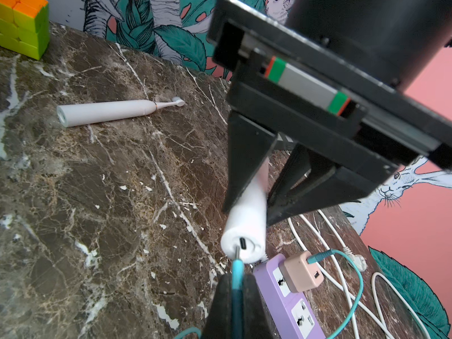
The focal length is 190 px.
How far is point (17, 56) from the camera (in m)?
0.26
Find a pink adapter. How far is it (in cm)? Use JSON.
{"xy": [301, 273], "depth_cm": 25.4}
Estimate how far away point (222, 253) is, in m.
0.28
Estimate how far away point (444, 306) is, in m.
0.49
